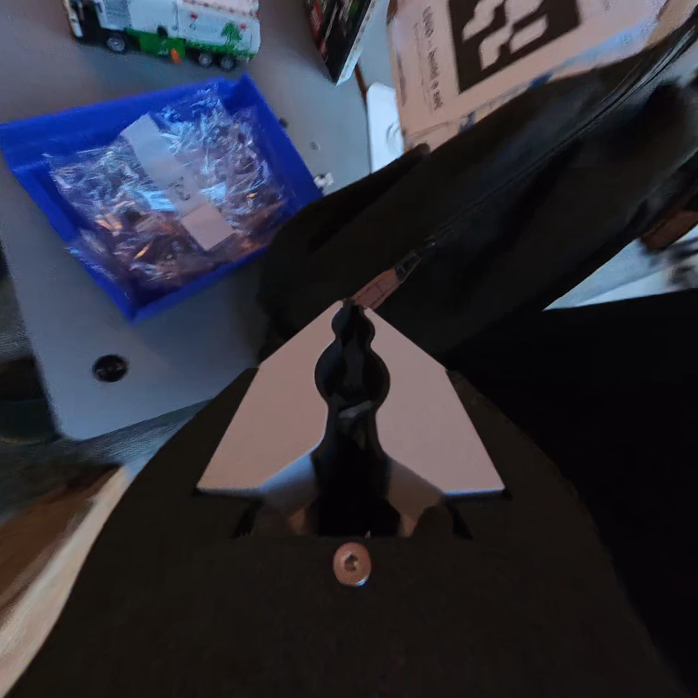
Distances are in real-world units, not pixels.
The point at (81, 427) and the point at (257, 473) sit about 445 mm from each other.
The point at (145, 326) and the point at (138, 381) sit about 72 mm from each other.
The point at (23, 269) and the point at (504, 375) sit about 552 mm from each other.
From the lens, the point at (138, 381) is about 420 mm away.
Along the camera's viewing axis, the point at (504, 375) is 308 mm out.
Out of the point at (145, 326) and the point at (257, 473), the one further from the camera is the point at (145, 326).
The point at (81, 427) sits 391 mm from the camera.
Relative to the camera, the point at (518, 4) sits at a depth of 407 mm.
